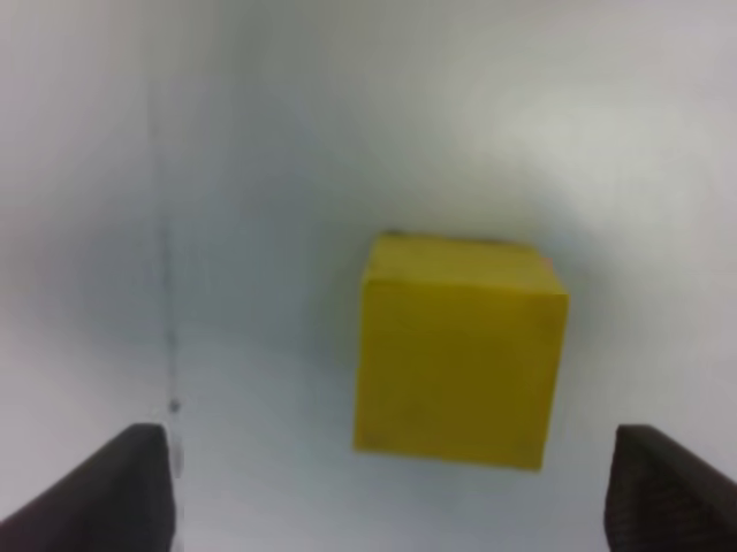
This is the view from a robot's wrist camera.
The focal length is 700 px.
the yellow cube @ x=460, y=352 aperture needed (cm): 4
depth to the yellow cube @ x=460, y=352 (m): 0.15
